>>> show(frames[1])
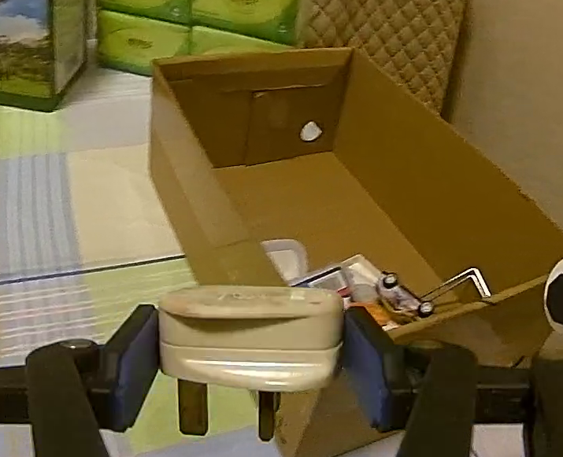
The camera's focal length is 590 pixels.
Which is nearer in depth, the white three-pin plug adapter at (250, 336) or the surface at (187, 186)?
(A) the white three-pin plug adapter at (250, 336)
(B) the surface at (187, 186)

A

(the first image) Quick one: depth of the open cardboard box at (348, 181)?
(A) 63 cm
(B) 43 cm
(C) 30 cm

A

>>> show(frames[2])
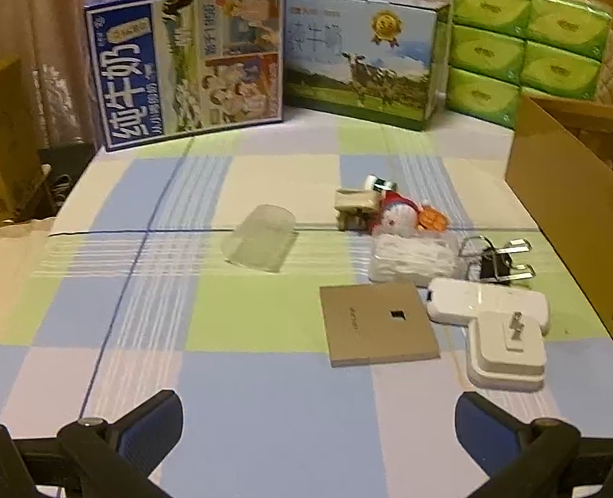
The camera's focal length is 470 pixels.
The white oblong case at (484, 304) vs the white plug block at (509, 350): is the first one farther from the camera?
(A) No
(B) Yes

B

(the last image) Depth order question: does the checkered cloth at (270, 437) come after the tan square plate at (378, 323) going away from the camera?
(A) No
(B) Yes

A

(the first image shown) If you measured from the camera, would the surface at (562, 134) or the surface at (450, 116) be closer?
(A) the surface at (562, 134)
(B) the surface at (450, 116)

A

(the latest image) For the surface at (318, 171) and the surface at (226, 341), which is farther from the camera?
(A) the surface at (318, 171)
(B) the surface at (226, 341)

A

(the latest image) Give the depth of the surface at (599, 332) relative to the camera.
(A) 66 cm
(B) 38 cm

B

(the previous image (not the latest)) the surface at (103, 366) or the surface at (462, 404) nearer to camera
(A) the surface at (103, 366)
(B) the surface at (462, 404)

B

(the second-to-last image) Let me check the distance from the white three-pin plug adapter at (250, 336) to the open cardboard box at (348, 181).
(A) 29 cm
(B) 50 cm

B

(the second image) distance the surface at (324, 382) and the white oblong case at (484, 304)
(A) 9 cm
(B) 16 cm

B

